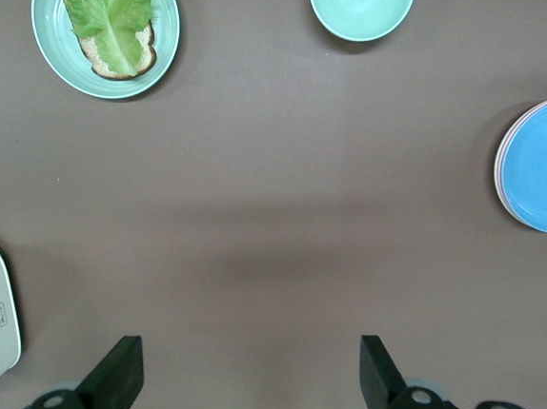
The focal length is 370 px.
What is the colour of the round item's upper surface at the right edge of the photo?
Bright blue
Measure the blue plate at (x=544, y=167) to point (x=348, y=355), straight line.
I'd say 42.0 centimeters.
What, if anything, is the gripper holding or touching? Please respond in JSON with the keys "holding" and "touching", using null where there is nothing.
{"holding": null, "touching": null}
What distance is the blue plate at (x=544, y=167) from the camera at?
The depth is 53.8 centimeters.
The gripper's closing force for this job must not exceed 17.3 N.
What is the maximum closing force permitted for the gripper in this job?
The maximum permitted closing force is 17.3 N.
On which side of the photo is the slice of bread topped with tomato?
The slice of bread at the upper left is topped with a green lettuce leaf, not tomato.
